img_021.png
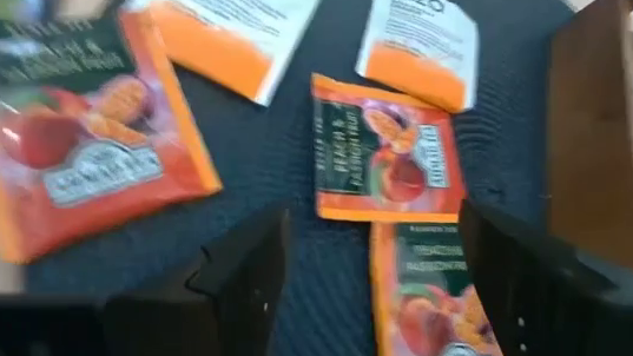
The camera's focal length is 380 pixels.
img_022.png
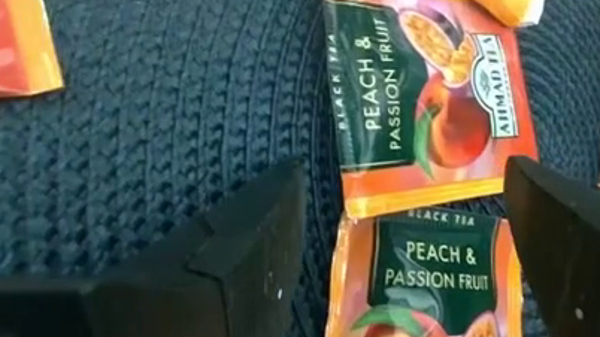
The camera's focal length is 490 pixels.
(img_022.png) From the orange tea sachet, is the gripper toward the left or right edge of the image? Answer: left
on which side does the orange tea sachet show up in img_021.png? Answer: left
